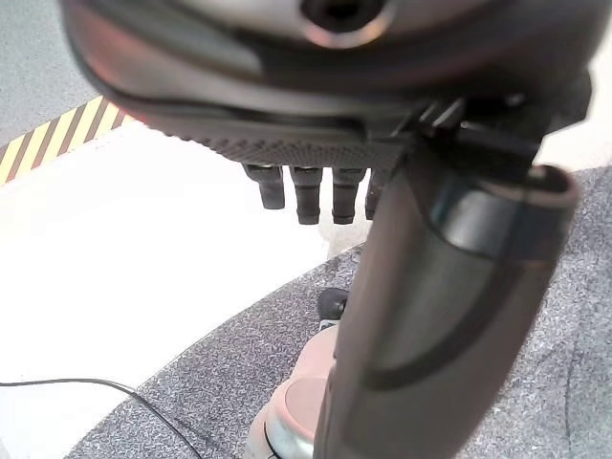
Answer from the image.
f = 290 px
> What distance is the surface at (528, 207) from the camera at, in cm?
7.9 cm
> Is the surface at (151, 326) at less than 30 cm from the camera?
no
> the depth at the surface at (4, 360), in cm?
53.8 cm
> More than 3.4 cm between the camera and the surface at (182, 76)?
yes
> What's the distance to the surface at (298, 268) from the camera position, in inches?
20.8 in
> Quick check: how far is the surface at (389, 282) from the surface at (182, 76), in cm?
8.3 cm
